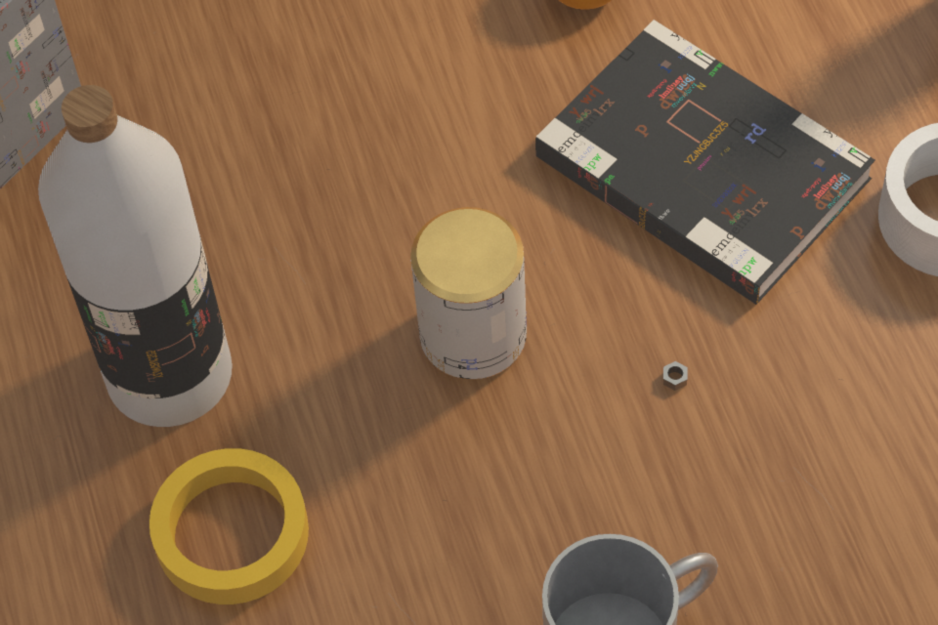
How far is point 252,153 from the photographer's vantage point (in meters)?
1.690

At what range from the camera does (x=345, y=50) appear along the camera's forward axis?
68.34 inches

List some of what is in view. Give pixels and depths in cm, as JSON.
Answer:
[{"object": "mug", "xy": [620, 583], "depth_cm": 148.0}, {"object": "nut", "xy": [677, 369], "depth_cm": 157.9}]

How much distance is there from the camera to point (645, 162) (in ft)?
5.393

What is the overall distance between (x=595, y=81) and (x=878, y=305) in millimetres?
264

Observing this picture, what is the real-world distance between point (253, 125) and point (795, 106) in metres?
0.399

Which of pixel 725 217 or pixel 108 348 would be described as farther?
pixel 725 217

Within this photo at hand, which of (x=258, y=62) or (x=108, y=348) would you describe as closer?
(x=108, y=348)

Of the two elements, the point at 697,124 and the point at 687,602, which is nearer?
the point at 687,602

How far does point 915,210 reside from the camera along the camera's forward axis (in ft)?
5.201

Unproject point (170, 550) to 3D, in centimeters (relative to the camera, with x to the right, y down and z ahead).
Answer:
(-19.4, 15.5, 150.2)

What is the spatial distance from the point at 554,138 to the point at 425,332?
193mm

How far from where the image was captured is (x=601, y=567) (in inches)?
57.54

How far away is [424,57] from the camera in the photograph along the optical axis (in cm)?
173.0

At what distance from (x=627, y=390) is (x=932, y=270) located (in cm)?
23.2

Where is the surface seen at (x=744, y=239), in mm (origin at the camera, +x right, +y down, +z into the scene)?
(191, -51, 1607)

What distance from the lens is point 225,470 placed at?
5.041ft

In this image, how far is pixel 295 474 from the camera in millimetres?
1554
